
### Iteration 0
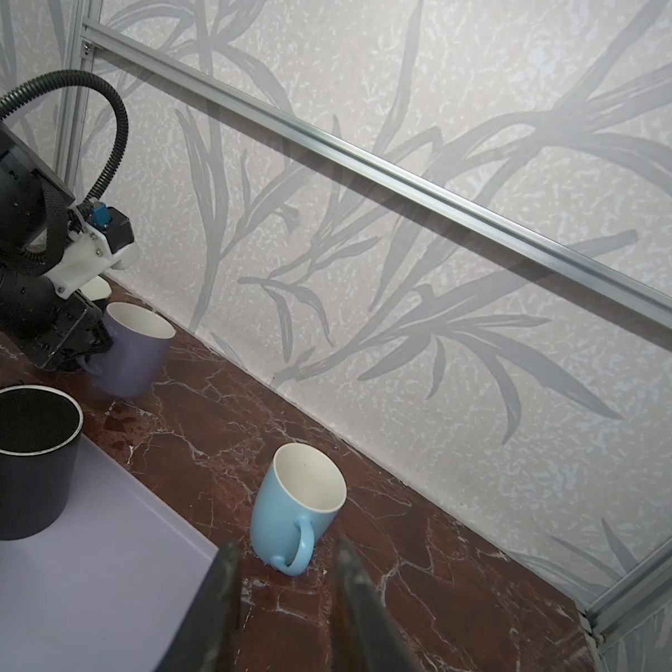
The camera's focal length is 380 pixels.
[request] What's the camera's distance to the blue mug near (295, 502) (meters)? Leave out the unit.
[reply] 0.355

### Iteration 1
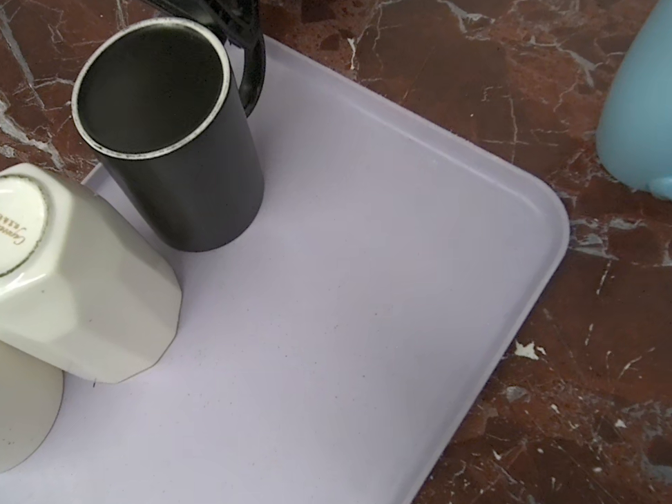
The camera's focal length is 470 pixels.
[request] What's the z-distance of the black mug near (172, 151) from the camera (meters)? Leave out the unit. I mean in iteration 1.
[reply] 0.215
